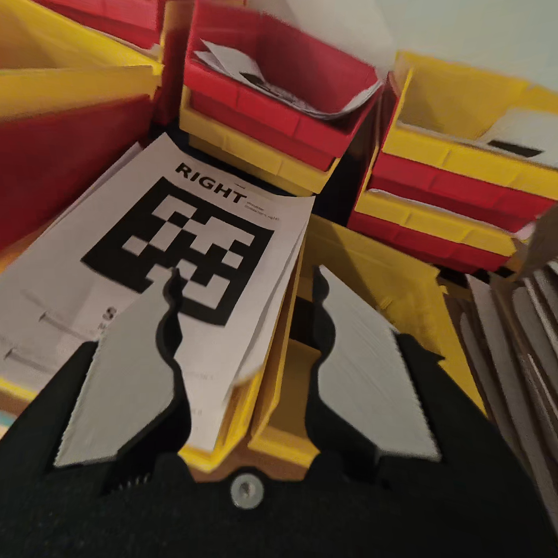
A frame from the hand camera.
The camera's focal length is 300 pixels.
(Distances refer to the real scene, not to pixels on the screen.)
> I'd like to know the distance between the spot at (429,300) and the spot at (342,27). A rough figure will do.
47 centimeters.
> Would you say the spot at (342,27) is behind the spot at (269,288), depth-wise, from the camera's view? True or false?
True.
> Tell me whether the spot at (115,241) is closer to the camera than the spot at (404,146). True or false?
True.
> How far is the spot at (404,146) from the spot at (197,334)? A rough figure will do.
30 centimeters.
